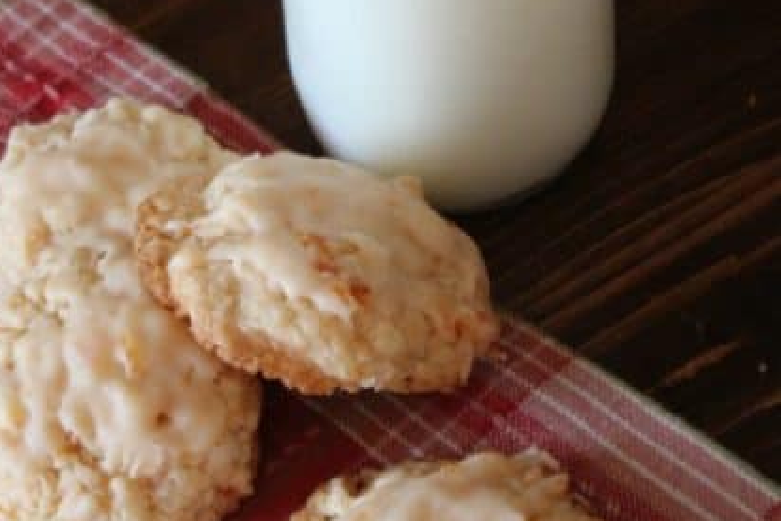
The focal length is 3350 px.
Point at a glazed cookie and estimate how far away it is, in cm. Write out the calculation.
Position in the image: (317, 274)
Edges: (136, 221), (495, 327)
Span in pixels = sqrt((495 - 136)^2 + (327 - 221)^2) = 374 px
Physical span: about 6.9 cm
Distance = focal length * physical span / span in pixels = 3350 * 6.9 / 374 = 61.8 cm
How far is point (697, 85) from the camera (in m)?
0.70
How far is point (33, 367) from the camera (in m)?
0.62
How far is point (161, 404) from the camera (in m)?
0.61
